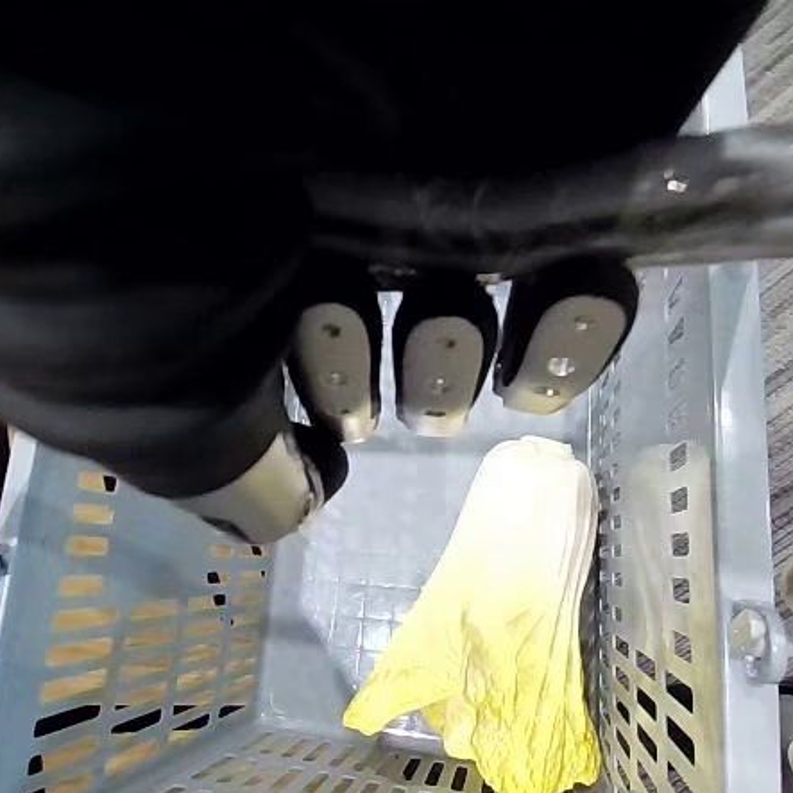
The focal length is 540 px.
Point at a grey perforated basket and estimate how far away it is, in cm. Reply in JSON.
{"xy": [167, 670], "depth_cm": 28.1}
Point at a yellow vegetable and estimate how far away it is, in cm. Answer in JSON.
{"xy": [480, 657], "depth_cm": 27.5}
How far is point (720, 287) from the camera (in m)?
0.144
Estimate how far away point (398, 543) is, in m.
0.351
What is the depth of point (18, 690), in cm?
20.9
